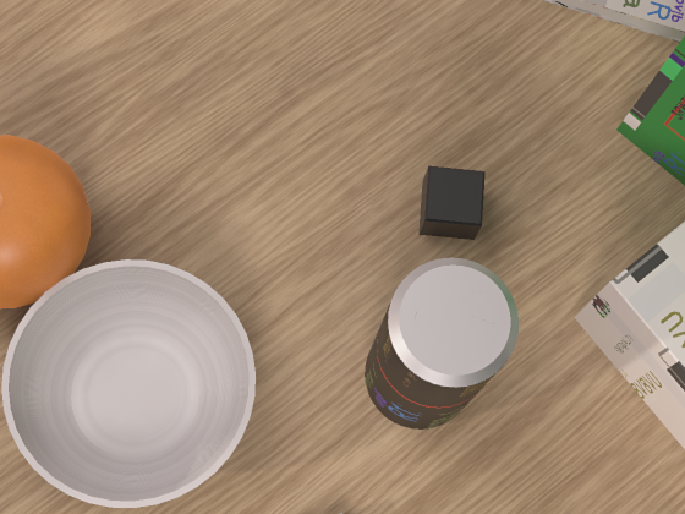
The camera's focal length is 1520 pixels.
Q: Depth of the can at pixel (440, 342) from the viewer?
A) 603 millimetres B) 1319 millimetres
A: A)
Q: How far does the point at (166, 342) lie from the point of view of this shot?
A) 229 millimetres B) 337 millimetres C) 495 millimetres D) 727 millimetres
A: D)
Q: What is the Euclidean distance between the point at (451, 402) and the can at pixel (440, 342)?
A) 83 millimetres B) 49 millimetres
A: B)
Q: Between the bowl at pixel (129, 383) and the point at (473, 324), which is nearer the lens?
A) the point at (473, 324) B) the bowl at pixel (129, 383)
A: A)
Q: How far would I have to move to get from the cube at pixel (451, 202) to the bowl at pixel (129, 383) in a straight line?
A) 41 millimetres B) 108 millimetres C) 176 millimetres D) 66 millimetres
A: C)
